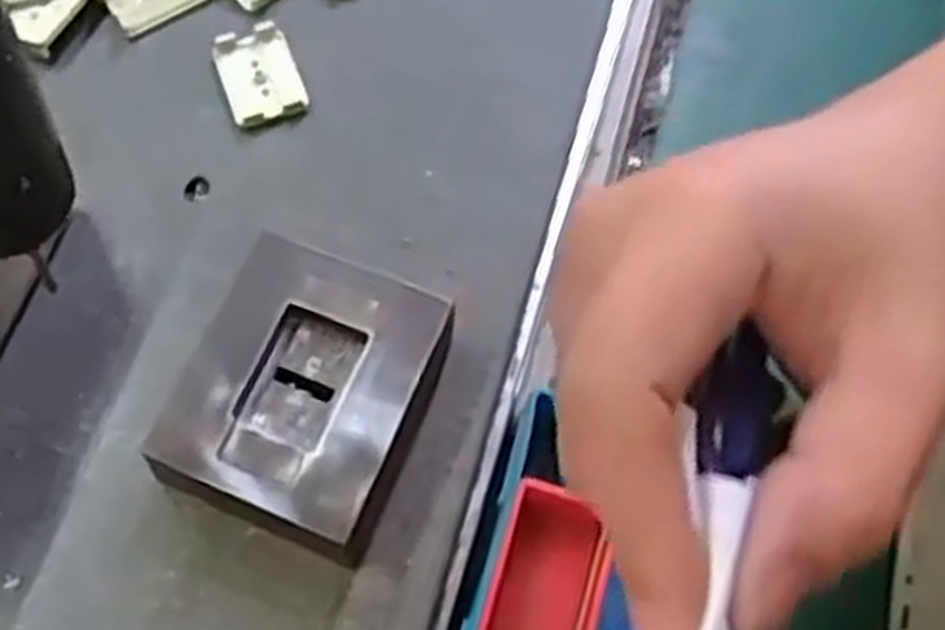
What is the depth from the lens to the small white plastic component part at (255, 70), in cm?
43.9
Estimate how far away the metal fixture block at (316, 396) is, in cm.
35.9
